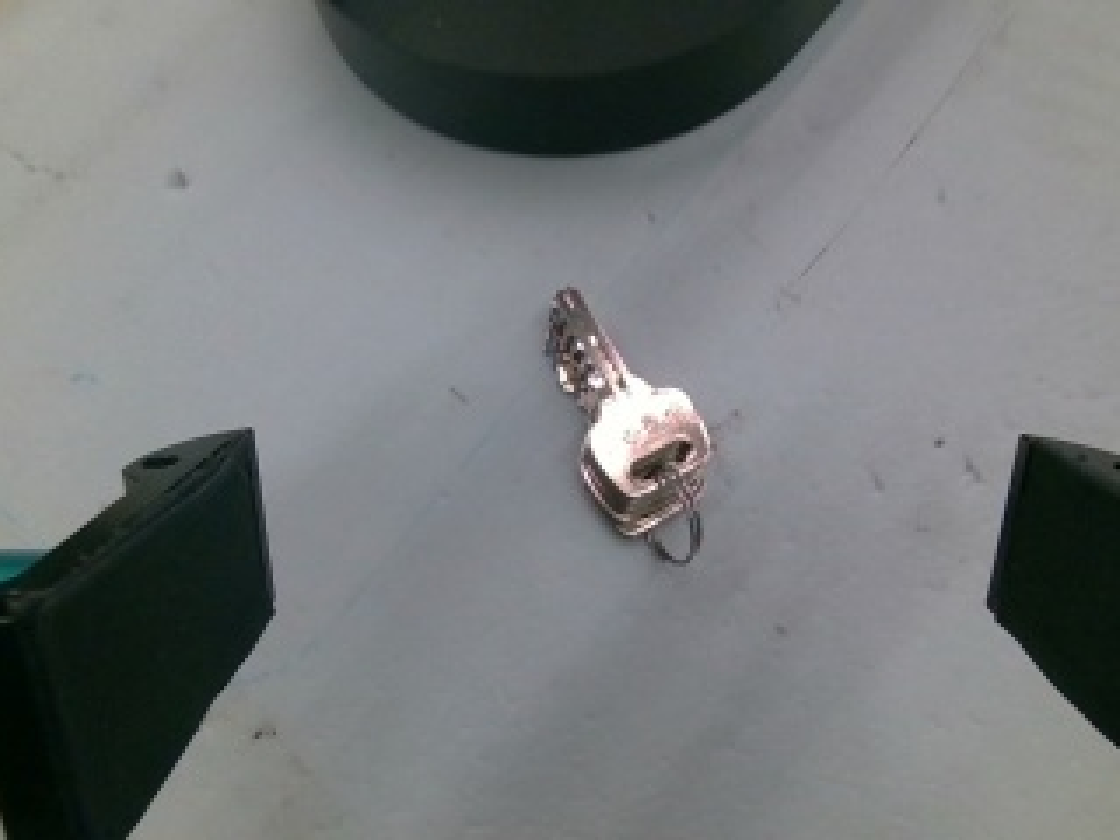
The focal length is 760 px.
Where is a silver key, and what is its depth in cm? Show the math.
Pixel: (649, 446)
Edges: (589, 432), (690, 404)
Size in the image = sqrt((690 - 589)^2 + (432 - 404)^2) = 105 px
True size ≈ 2.3 cm
Distance = focal length * true size / size in the image = 760 * 2.3 / 105 = 16.6 cm
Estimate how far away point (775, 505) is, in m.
0.167
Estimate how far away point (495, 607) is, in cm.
16.6
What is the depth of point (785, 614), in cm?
16.0
